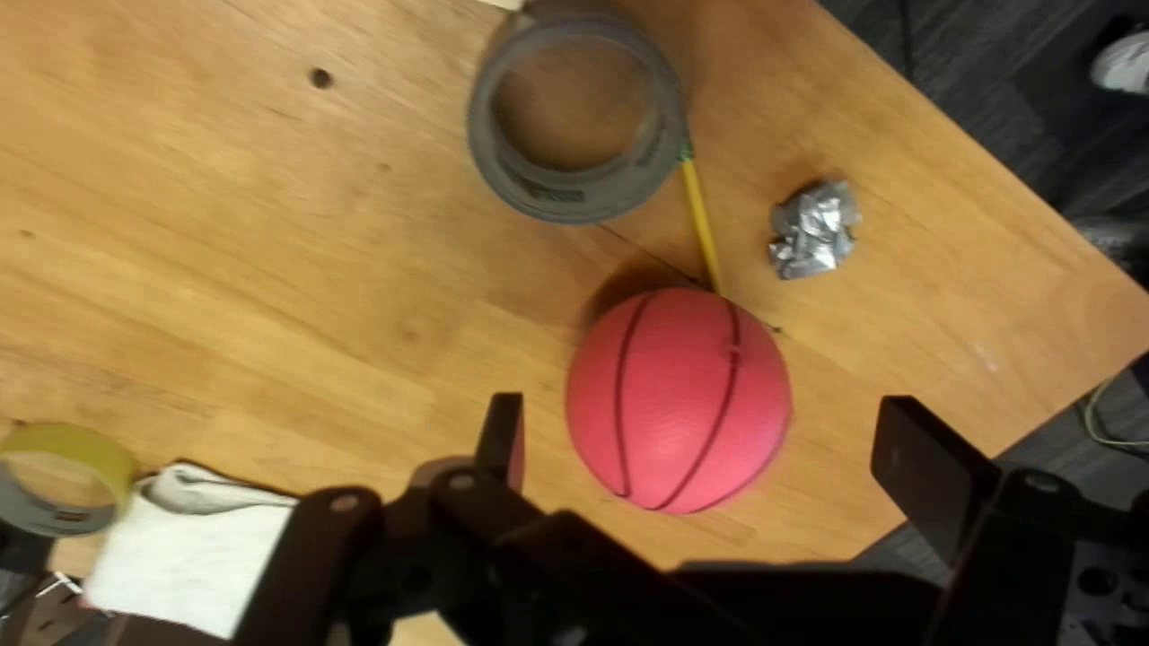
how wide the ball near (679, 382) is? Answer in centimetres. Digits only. 10.6
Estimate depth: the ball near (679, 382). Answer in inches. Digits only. 11.8
